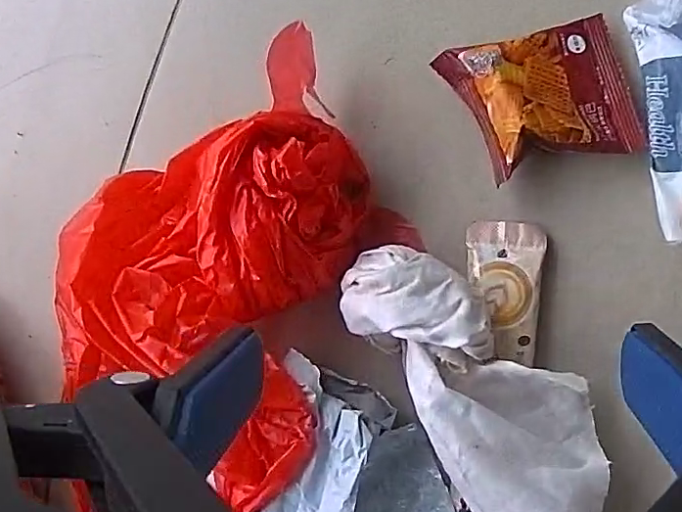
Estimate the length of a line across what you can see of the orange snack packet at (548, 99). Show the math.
True size ~ 5.9 cm
Opposite edges: (473, 117), (627, 81)
Apparent size = sqrt((627 - 473)**2 + (117 - 81)**2) = 158 px
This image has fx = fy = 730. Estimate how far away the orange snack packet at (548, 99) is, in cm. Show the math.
Distance from the camera = focal length * true size / apparent size = 730 * 5.9 / 158 = 27.3 cm
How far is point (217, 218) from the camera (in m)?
0.226
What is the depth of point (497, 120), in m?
0.252
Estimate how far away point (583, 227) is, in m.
0.268
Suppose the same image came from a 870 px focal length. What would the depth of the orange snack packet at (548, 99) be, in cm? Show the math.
Distance from the camera = focal length * true size / apparent size = 870 * 5.9 / 158 = 32.5 cm
